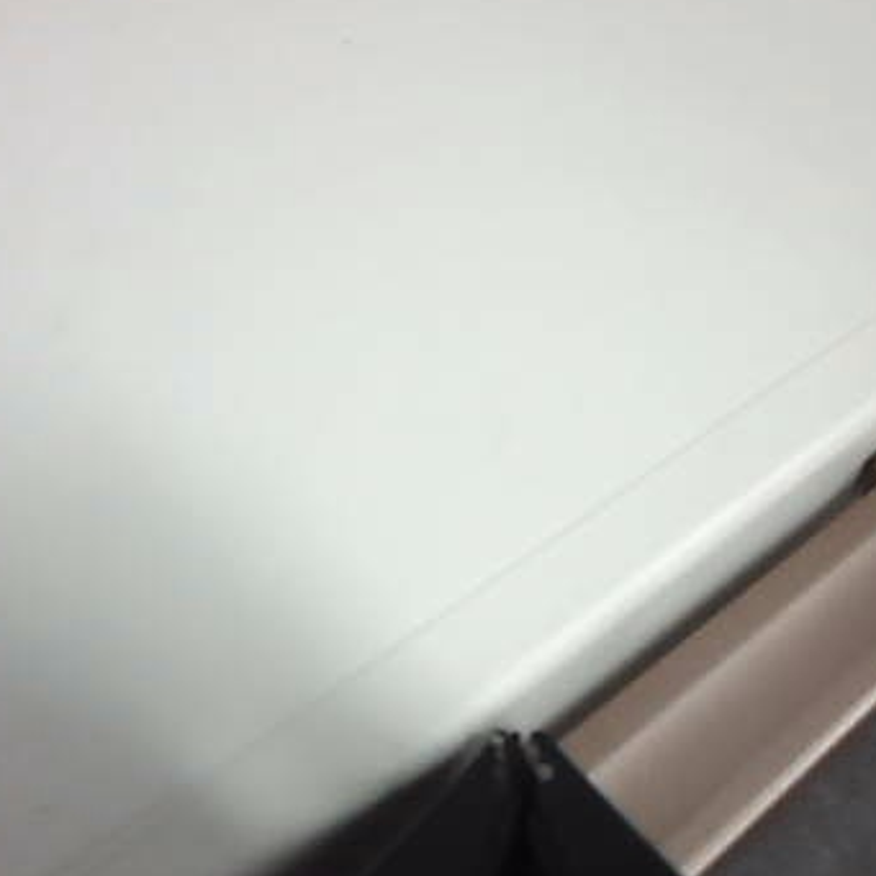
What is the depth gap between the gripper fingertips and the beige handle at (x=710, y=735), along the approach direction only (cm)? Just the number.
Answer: 2.3
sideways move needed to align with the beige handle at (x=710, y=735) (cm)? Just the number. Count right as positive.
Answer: 2.3
